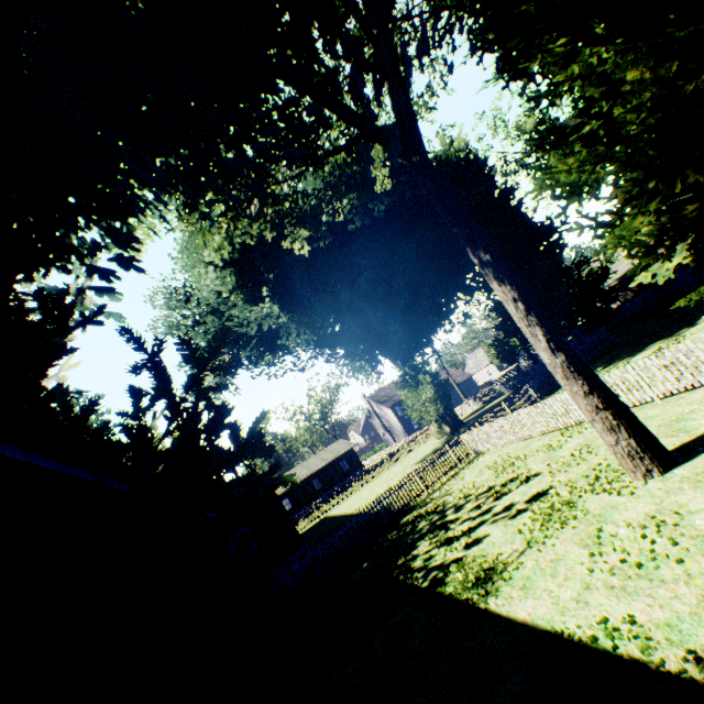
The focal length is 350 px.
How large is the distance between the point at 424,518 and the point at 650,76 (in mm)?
15644

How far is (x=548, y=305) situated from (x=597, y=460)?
91.1 feet

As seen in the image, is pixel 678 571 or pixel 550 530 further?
pixel 550 530

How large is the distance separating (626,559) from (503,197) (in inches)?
1275

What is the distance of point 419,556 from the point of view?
35.7 ft

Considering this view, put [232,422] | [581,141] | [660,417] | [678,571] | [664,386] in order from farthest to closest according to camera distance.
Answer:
[581,141], [664,386], [660,417], [678,571], [232,422]

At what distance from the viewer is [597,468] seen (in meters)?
9.06

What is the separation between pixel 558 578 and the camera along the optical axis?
6.13 metres

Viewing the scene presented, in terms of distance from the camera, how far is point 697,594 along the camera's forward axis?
433cm

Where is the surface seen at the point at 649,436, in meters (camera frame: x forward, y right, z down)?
(7.32, 6.19, 1.75)

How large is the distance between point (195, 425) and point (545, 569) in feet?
23.8

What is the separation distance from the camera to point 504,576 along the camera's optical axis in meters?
7.14

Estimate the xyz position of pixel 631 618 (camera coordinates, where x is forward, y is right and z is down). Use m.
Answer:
(4.50, 3.58, 3.41)

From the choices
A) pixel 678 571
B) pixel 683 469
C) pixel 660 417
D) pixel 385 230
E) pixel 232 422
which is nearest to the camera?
pixel 232 422

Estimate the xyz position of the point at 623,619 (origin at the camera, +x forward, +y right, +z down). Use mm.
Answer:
(4578, 3527, 3484)

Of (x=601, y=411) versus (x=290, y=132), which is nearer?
(x=601, y=411)

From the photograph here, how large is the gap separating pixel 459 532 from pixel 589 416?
17.6 feet

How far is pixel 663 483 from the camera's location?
6797 millimetres

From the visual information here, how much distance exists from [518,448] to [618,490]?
810 cm

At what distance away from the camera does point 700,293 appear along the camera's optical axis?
411 inches

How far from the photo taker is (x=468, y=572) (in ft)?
26.5

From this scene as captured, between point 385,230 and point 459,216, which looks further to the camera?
point 385,230

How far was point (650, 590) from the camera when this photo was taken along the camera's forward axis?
4.79 metres
